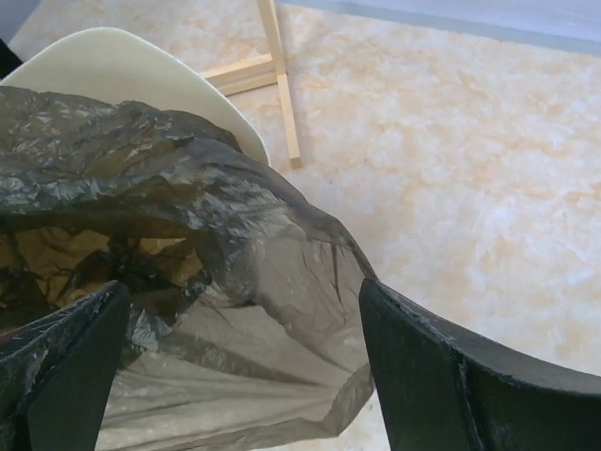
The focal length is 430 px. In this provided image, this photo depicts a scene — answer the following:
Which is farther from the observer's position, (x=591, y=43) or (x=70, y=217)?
(x=591, y=43)

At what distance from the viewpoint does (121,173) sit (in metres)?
0.175

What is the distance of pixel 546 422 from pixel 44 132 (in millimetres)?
222

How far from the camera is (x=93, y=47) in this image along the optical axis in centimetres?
26.1

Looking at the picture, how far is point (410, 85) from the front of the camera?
52.8 centimetres

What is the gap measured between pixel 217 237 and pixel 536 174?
0.409 metres

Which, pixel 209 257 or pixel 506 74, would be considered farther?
pixel 506 74

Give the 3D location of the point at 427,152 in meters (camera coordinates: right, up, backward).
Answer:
(0.139, 0.081, -0.490)

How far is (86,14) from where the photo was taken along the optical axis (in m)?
0.684

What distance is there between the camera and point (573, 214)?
1.444 ft

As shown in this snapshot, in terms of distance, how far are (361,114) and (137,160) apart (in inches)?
15.20

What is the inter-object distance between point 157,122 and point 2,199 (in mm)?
79

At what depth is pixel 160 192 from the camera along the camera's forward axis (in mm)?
167

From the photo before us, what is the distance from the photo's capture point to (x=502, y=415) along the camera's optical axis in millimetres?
70

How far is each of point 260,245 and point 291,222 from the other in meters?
0.015

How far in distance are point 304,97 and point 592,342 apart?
15.45 inches

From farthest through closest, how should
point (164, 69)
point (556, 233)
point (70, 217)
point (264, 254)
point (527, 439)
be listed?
point (556, 233)
point (164, 69)
point (70, 217)
point (264, 254)
point (527, 439)

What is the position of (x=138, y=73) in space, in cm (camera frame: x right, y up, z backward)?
(-10.0, 9.4, -25.4)

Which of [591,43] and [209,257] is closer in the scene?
[209,257]

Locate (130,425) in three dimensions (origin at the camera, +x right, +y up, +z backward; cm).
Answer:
(-6.7, -7.9, -16.1)

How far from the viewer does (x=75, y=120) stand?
0.199m

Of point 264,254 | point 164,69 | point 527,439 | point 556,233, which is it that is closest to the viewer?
point 527,439

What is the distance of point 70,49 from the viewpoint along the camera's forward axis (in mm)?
262
